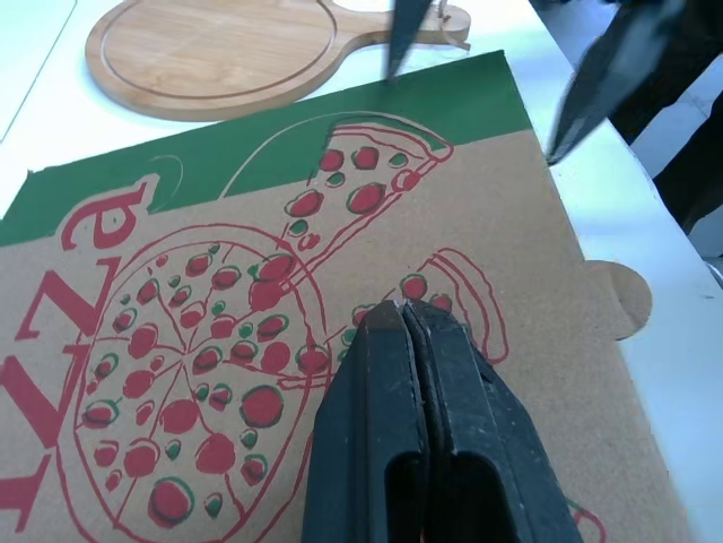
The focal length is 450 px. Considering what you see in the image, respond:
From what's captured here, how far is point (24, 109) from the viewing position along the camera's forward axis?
0.27 metres

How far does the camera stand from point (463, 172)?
12.5 cm

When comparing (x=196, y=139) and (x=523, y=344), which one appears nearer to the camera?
(x=523, y=344)

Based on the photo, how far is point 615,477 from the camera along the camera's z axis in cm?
7.9

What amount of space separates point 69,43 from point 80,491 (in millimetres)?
349

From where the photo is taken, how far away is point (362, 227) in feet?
0.40

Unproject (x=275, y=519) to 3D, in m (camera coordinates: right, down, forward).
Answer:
(-0.018, 0.050, 0.088)

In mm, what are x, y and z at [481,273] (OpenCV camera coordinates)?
(28, 0, 105)

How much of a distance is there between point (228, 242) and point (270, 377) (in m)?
0.05

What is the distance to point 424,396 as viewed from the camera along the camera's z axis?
68 millimetres

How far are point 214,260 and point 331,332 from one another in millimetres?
48

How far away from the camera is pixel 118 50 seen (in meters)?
0.30

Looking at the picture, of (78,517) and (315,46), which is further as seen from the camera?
(315,46)

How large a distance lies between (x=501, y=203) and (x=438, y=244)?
0.02 meters

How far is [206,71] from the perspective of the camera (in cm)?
26.8

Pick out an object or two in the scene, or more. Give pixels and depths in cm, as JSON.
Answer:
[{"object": "lid", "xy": [226, 294], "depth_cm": 12.9}]

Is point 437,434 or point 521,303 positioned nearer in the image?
point 437,434

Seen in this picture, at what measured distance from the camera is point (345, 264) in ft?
0.39
